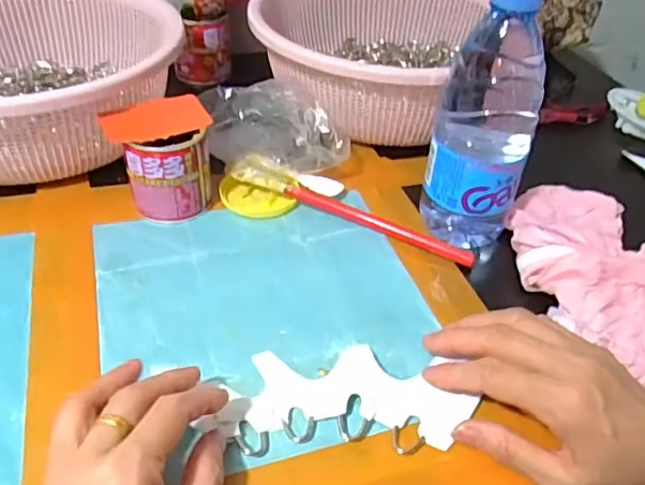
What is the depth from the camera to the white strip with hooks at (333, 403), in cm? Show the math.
Edges: (191, 423), (472, 415)
True span across the line of sight ≈ 16.9 cm
Span in the image = sqrt((472 - 191)^2 + (423 - 415)^2) = 281 px
Focal length ≈ 600 px
Distance from the camera = focal length * true span / span in the image = 600 * 16.9 / 281 = 36.1 cm
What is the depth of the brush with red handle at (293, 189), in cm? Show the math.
Edges: (235, 162), (473, 254)
True span across the line of sight ≈ 21.0 cm
Span in the image = sqrt((473 - 235)^2 + (254 - 162)^2) = 255 px
Distance from the camera = focal length * true span / span in the image = 600 * 21.0 / 255 = 49.4 cm
